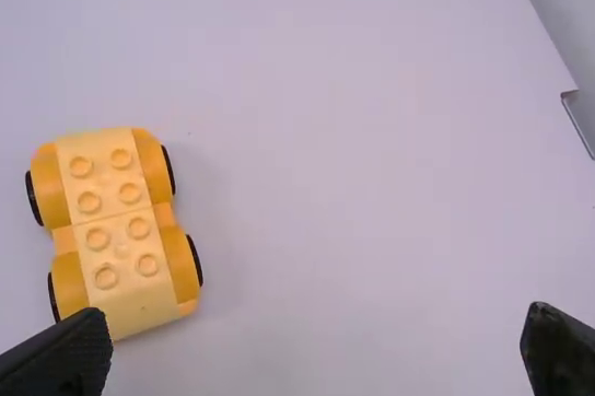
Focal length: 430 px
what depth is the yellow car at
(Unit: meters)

around 0.179 metres

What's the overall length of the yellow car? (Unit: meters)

around 0.088 metres

